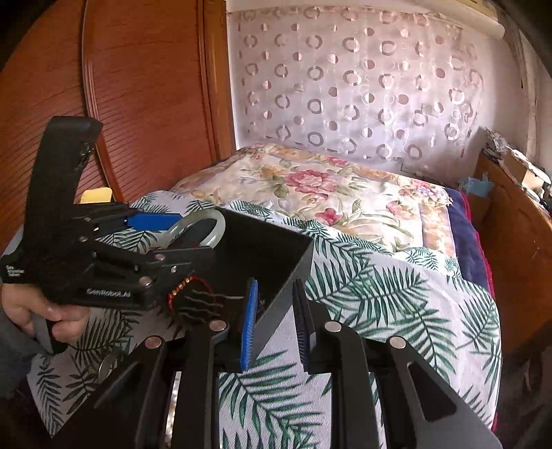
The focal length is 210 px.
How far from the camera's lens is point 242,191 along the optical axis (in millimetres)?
927

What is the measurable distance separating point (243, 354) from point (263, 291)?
14.6 cm

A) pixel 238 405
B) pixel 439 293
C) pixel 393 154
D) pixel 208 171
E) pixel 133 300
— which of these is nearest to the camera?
pixel 133 300

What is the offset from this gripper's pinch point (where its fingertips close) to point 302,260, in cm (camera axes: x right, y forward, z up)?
(2.1, 4.3, 1.4)

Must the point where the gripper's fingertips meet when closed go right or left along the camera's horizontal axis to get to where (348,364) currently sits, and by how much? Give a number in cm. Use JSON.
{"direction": "right", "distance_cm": 2.2}

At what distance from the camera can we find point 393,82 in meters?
1.20

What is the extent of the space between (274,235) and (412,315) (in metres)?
0.17

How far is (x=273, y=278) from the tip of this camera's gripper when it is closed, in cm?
9.7

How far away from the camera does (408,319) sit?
0.574 ft

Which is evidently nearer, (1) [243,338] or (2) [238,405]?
(1) [243,338]

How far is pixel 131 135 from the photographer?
719 mm

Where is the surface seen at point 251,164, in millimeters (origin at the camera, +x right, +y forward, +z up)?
(-133, 1138, 381)

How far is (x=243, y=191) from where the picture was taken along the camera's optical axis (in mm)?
924

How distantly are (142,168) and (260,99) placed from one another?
58.48 inches

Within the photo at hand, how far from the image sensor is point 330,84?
1.46 m

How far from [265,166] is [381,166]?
1196 mm

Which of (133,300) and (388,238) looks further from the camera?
(388,238)

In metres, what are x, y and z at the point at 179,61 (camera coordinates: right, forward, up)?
(-0.500, 0.755, 0.894)

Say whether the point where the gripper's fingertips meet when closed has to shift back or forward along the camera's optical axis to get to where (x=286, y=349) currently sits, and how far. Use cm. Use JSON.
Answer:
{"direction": "forward", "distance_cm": 4.1}

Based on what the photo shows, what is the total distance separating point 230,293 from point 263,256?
0.178 feet

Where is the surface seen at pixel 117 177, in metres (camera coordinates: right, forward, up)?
(-0.692, 0.724, 0.245)

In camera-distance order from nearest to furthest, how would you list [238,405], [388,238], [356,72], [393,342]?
[393,342], [238,405], [388,238], [356,72]

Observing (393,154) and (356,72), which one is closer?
(356,72)

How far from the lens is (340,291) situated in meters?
0.21

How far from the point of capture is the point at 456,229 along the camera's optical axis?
69.3 centimetres

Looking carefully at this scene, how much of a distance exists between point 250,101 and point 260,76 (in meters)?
0.29

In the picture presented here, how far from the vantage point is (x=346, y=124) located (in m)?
1.63
